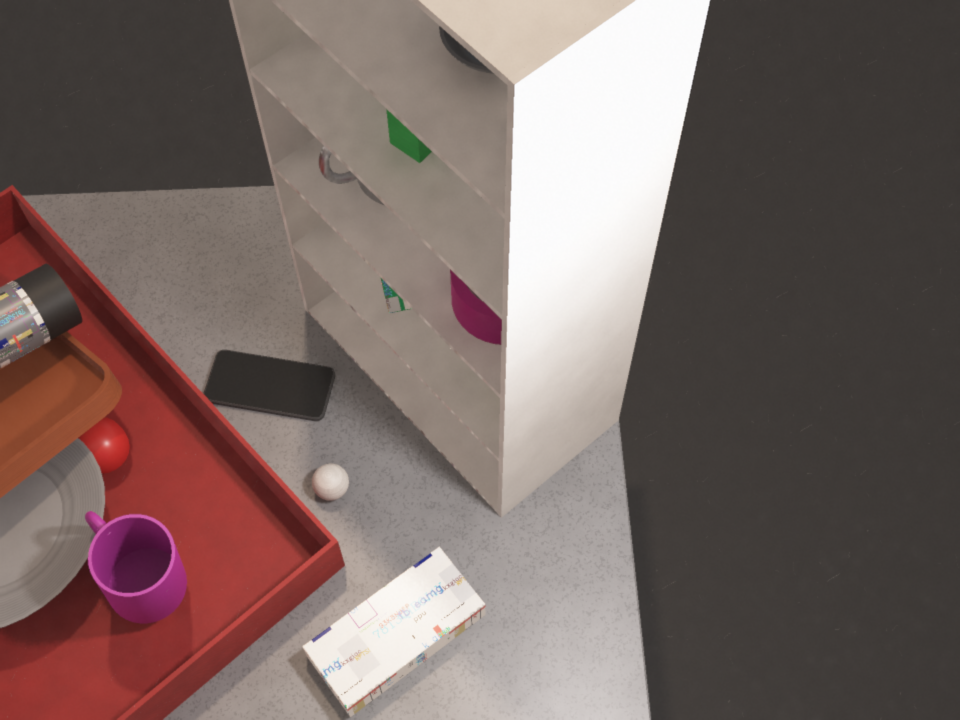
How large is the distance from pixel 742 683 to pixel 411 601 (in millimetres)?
1015

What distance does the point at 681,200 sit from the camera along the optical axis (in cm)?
258.0

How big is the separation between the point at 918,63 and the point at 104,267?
1.932 metres

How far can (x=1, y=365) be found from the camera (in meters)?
1.366

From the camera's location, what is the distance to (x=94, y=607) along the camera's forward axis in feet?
4.349

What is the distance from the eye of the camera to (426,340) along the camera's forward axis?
1310 millimetres

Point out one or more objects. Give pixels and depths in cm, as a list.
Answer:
- phone [270,385]: 144.2 cm
- mug [136,566]: 130.6 cm

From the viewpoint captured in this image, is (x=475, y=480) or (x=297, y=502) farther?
(x=475, y=480)

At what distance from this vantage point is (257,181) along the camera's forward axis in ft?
8.549

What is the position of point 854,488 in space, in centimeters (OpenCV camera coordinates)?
(67.4, 23.1, 228.3)

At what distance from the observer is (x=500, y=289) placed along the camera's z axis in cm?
101.1

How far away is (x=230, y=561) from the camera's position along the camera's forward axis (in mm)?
1349

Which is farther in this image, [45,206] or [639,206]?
[45,206]

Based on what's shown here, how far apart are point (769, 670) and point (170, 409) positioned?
118.2 centimetres

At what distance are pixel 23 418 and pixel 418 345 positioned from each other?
0.438 metres

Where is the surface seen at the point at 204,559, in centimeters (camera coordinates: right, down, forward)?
(-29.3, 21.2, 135.0)

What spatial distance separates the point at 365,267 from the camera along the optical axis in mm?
1352
